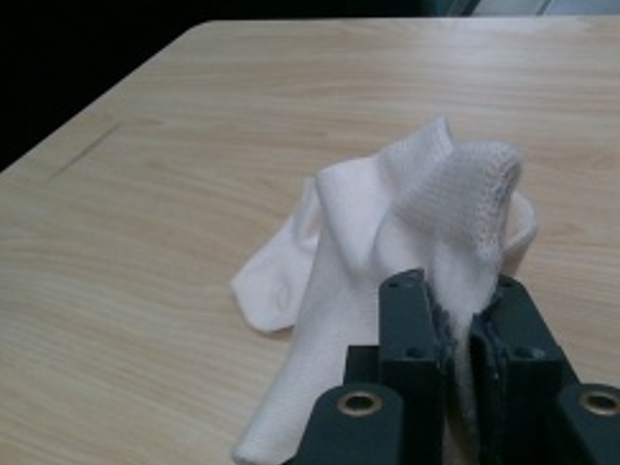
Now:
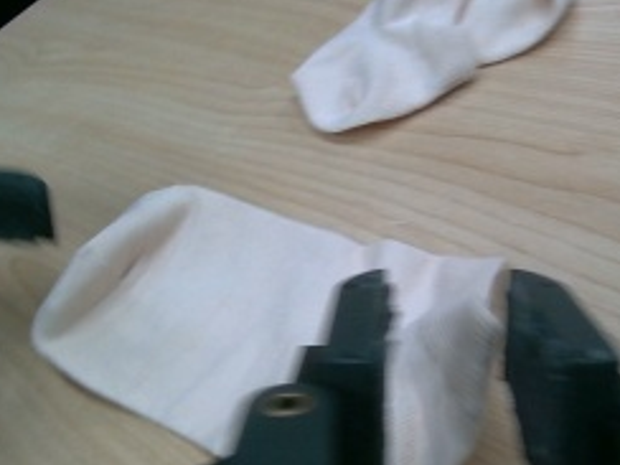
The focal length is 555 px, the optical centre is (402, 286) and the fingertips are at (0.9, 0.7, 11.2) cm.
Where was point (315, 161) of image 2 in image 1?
[253, 354]
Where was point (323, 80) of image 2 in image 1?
[256, 285]
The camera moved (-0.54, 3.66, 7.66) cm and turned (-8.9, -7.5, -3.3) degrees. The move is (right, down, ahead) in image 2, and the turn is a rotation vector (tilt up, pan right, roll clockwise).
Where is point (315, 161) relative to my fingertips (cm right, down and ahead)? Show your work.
In image 1: (253, 354)
Lens distortion: small
Without the rotation = (253, 354) rotated by (8.9, 7.5, 3.3) degrees = (328, 260)
Shift in y = 260 - 161 = 99 px
Pixels from centre = 260 - 286 = -26 px
Depth = (focal length * move down - pixels from centre * move ahead) / shift = (555 * 3.66 - (-26) * 7.66) / 99 = (2031.3 - (-199.16)) / 99 = 2230.46 / 99 = 22.5 cm
Right of the camera = (x - centre x) * depth / focal length = (315 - 402) * 22.5 / 555 = -3.5 cm
Down from the camera = (y - centre y) * depth / focal length = (161 - 286) * 22.5 / 555 = -5.1 cm
From the fingertips = (right, down, depth) - fingertips = (-3.5, -5.1, 22.5) - (0.9, 0.7, 11.2) = (-4.4, -5.8, 11.3) cm
Would the fingertips close on that exact spot? no
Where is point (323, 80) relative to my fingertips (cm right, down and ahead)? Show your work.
In image 1: (256, 285)
Lens distortion: small
Without the rotation = (256, 285) rotated by (8.9, 7.5, 3.3) degrees = (333, 193)
Shift in y = 193 - 80 = 113 px
Pixels from centre = 193 - 286 = -93 px
Depth = (focal length * move down - pixels from centre * move ahead) / shift = (555 * 3.66 - (-93) * 7.66) / 113 = (2031.3 - (-712.38)) / 113 = 2743.68 / 113 = 24.3 cm
Right of the camera = (x - centre x) * depth / focal length = (323 - 402) * 24.3 / 555 = -3.5 cm
Down from the camera = (y - centre y) * depth / focal length = (80 - 286) * 24.3 / 555 = -9.0 cm
From the fingertips = (right, down, depth) - fingertips = (-3.5, -9.0, 24.3) - (0.9, 0.7, 11.2) = (-4.4, -9.7, 13.1) cm
Would the fingertips close on that exact spot? no
